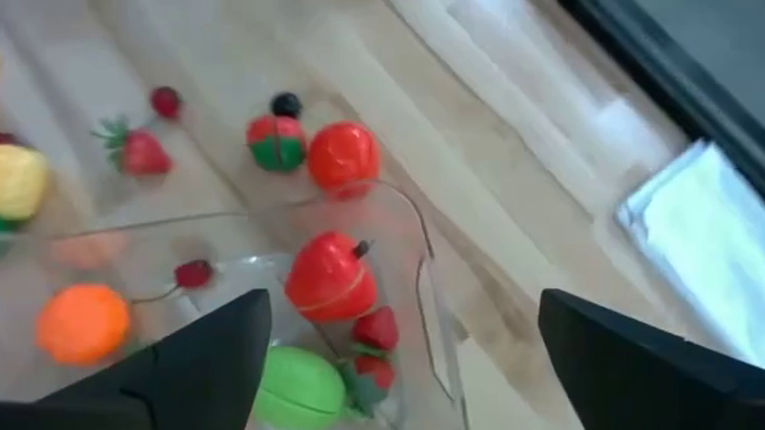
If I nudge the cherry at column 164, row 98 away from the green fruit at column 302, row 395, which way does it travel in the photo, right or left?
left

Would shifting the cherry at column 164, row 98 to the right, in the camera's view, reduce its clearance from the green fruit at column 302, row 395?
yes

